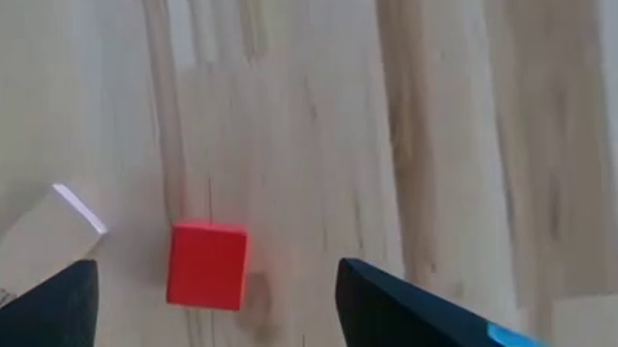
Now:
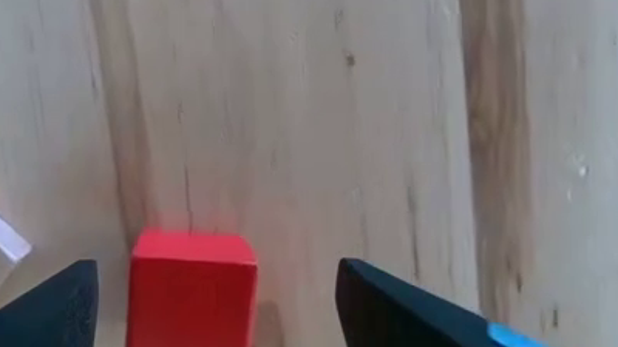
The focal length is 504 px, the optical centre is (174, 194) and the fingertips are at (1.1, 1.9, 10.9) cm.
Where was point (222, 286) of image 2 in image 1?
[228, 253]
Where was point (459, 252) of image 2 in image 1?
[390, 244]
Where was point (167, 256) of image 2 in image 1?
[195, 234]
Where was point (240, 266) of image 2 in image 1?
[238, 234]
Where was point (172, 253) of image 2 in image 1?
[198, 232]
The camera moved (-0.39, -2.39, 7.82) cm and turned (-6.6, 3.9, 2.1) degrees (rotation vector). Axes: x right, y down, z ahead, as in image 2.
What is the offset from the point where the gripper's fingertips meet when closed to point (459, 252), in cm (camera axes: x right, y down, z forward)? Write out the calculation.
Same point in image 1: (390, 244)
Lens distortion: small
With the camera's turn undone = (390, 244) rotated by (6.6, -3.9, -2.1) degrees = (350, 178)
Shift in x = 350 − 459 = -109 px
Pixels from centre = 350 − 174 = 176 px
Depth = (focal length × move right − pixels from centre × move ahead) / shift = (504 × (-0.39) − 176 × 7.82) / (-109) = (-196.56 − 1376.32) / (-109) = -1572.88 / (-109) = 14.4 cm
Right of the camera = (x − centre x) × depth / focal length = (459 − 174) × 14.4 / 504 = 8.1 cm
Down from the camera = (y − centre y) × depth / focal length = (252 − 194) × 14.4 / 504 = 1.7 cm
From the fingertips = (right, down, depth) − fingertips = (8.1, 1.7, 14.4) − (1.1, 1.9, 10.9) = (7.0, -0.2, 3.5) cm
Between the fingers? no
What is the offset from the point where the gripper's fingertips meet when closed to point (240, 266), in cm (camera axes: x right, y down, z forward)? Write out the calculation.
Same point in image 1: (238, 234)
Lens distortion: small
With the camera's turn undone = (238, 234) rotated by (6.6, -3.9, -2.1) degrees = (204, 174)
Shift in y = 174 − 266 = -92 px
Pixels from centre = 174 − 194 = -20 px
Depth = (focal length × move down − pixels from centre × move ahead) / shift = (504 × (-2.39) − (-20) × 7.82) / (-92) = (-1204.56 − (-156.4)) / (-92) = -1048.16 / (-92) = 11.4 cm
Right of the camera = (x − centre x) × depth / focal length = (240 − 174) × 11.4 / 504 = 1.5 cm
Down from the camera = (y − centre y) × depth / focal length = (266 − 194) × 11.4 / 504 = 1.6 cm
From the fingertips = (right, down, depth) − fingertips = (1.5, 1.6, 11.4) − (1.1, 1.9, 10.9) = (0.4, -0.3, 0.5) cm
Between the fingers? yes
